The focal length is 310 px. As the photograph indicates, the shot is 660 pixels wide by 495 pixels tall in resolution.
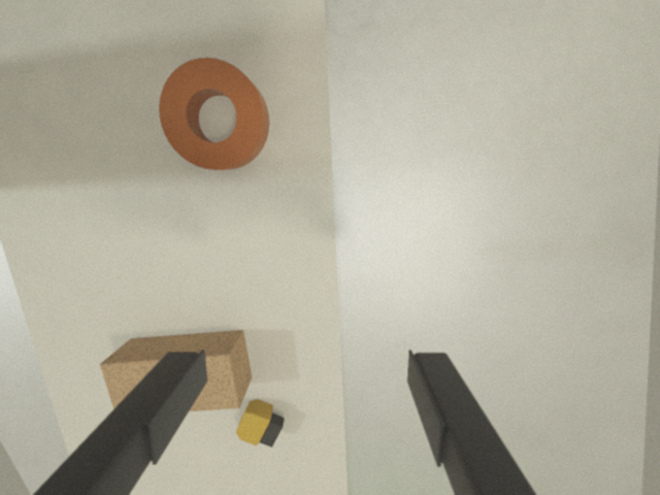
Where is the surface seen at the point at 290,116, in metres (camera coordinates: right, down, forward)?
(-0.027, -0.090, 0.212)

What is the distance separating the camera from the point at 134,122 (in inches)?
8.43

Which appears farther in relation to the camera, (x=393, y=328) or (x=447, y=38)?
(x=393, y=328)

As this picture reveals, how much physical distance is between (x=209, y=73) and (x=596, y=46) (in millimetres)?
249

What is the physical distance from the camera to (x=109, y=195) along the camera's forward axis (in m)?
0.227

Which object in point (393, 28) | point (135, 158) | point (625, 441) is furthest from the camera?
point (625, 441)

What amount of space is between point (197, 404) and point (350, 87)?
251 mm

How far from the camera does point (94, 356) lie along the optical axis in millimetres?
260

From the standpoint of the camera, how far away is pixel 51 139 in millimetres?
218

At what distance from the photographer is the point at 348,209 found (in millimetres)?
229

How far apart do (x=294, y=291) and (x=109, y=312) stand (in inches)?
5.99

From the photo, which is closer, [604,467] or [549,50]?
[549,50]

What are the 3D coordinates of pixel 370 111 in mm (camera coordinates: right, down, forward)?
(28, -93, 212)

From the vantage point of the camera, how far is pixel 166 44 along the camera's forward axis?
0.663ft

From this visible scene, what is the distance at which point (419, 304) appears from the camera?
246 mm

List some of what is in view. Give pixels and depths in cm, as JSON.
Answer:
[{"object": "box", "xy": [220, 365], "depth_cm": 21.8}, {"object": "plug", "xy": [260, 424], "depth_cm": 25.2}]

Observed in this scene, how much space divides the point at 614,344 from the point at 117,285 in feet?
1.328

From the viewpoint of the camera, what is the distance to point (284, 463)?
0.284m
